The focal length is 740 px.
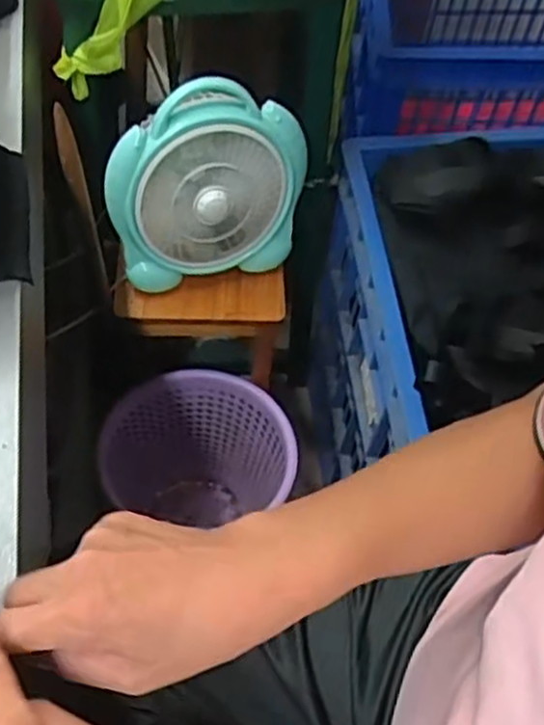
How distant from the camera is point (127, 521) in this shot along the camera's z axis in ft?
1.098

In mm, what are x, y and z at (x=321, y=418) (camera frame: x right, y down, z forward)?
(77, 107, 1334)

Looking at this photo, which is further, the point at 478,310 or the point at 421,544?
the point at 478,310

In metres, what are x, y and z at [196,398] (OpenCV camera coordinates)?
(-0.121, 0.060, 1.121)

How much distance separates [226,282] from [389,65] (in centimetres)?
46.7

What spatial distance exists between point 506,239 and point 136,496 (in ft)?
2.305

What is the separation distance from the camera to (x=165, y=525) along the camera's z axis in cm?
34.0

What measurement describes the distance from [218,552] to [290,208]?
2.272 feet

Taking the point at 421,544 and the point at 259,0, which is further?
the point at 259,0

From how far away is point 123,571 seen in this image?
0.303 metres

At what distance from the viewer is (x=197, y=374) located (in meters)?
1.072

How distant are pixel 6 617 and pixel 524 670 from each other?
0.226m

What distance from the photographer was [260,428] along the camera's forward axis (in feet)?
3.649

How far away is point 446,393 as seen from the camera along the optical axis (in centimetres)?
81.2

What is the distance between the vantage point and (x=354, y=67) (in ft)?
5.095

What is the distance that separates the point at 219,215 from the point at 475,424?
1.826ft

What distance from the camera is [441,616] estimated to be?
48.7 centimetres

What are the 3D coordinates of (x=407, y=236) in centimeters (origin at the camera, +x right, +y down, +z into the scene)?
(14.8, -14.0, 93.0)

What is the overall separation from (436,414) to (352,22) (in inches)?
35.39

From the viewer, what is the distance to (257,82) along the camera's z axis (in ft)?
4.649
